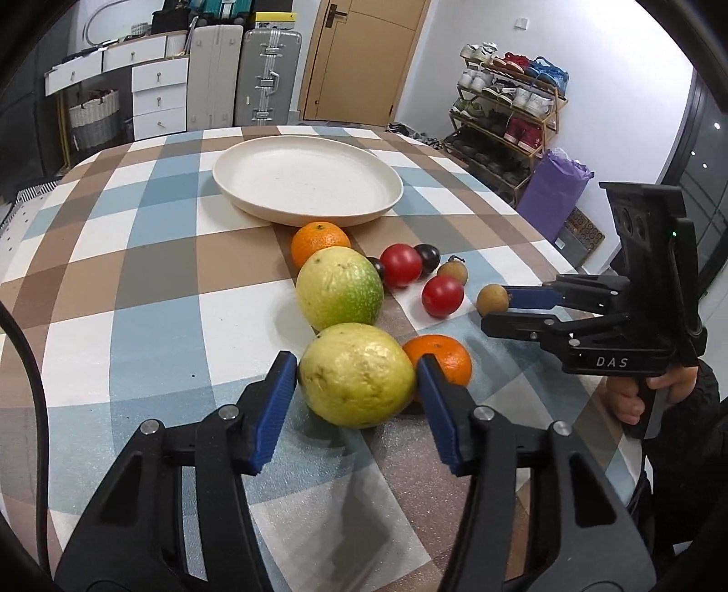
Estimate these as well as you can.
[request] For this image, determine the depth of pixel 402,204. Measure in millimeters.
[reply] 308 mm.
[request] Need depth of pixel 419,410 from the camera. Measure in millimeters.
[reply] 144 mm.
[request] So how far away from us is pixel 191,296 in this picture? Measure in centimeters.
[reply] 16 cm.
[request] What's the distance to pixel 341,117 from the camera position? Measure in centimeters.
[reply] 213 cm.
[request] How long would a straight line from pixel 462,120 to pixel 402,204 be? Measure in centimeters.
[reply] 160 cm.
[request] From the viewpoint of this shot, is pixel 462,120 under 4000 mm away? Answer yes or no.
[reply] Yes.
